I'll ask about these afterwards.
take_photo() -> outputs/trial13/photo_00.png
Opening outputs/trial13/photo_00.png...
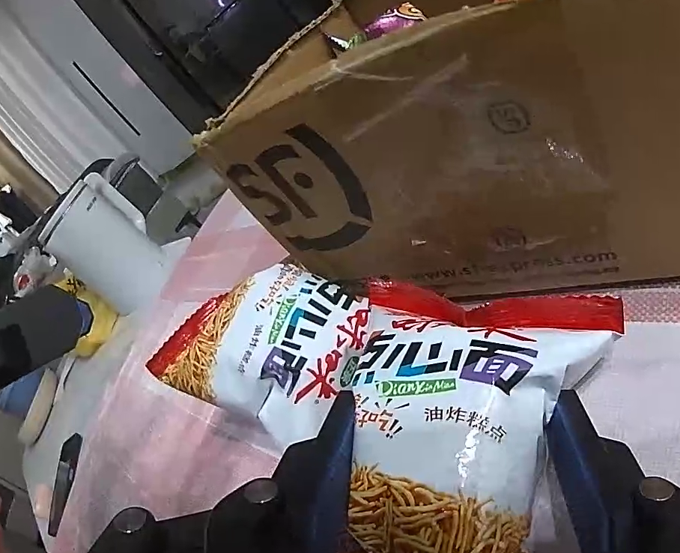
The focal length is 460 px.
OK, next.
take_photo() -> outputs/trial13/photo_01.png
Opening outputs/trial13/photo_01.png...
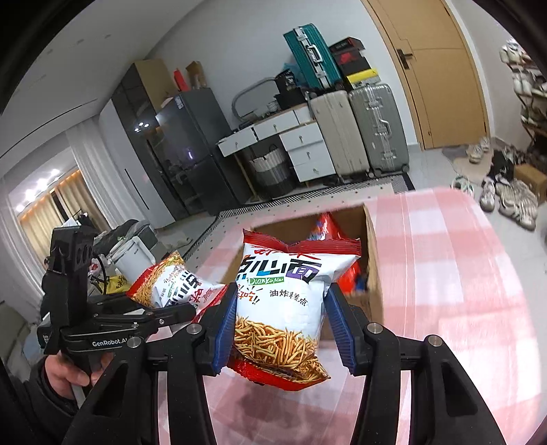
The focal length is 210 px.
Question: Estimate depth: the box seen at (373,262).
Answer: 19.1 centimeters

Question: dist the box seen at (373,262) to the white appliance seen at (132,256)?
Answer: 87.2 centimeters

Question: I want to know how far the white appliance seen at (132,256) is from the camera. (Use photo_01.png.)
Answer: 72.4 centimeters

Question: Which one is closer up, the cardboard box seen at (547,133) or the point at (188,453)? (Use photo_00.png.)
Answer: the cardboard box seen at (547,133)

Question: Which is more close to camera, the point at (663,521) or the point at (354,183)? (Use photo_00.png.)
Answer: the point at (663,521)

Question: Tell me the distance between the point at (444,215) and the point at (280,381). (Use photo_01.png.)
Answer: 41.3 centimeters

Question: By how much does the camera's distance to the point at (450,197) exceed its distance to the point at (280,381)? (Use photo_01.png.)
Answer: 25.8 centimeters

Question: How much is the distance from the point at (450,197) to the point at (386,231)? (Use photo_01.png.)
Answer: 19.2 centimeters

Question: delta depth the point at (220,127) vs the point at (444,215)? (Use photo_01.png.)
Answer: 195.7 centimeters

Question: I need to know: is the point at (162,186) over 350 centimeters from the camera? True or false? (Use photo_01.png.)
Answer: false

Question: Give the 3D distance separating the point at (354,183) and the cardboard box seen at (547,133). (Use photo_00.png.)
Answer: 6.1 centimeters

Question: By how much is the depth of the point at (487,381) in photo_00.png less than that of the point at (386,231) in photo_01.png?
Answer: 26.5 centimeters

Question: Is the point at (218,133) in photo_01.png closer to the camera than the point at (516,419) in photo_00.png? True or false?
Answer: false

